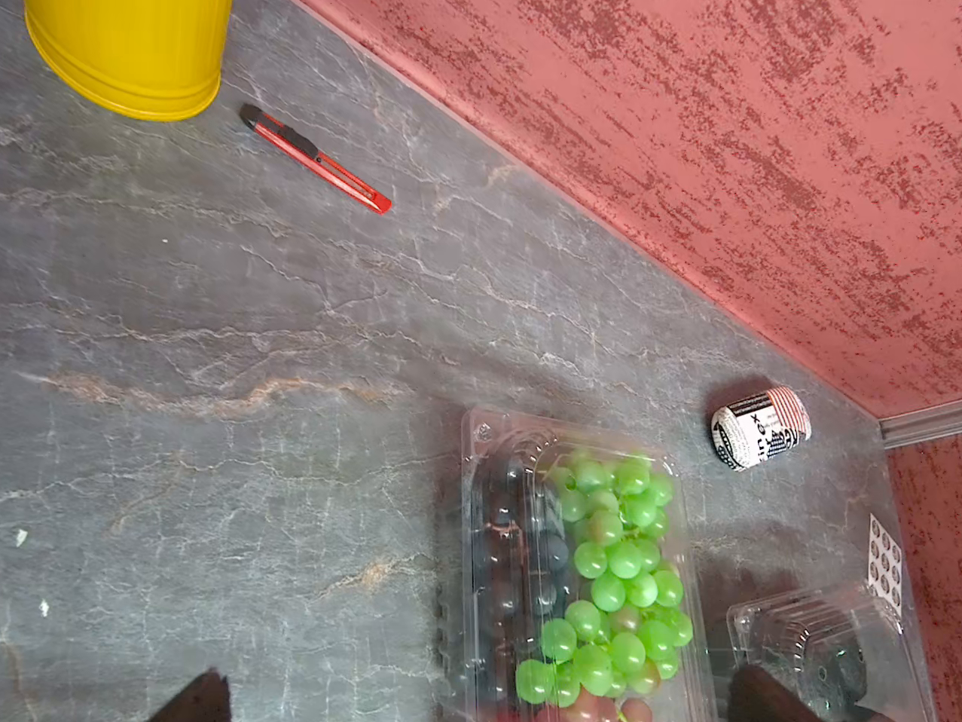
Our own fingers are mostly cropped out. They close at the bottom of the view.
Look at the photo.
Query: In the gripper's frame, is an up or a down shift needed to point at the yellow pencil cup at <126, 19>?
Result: It's up.
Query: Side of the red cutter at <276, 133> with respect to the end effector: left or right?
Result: It's left for the red cutter at <276, 133>.
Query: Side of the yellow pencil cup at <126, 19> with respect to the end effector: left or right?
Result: It's left for the yellow pencil cup at <126, 19>.
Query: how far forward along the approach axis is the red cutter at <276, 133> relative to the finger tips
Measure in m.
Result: Looks like 0.299 metres.
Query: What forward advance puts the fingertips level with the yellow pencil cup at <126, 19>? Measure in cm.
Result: Close to 22.5 centimetres.
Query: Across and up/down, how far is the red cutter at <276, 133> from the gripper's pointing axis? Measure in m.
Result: You'd move 0.129 metres left and 0.088 metres up.
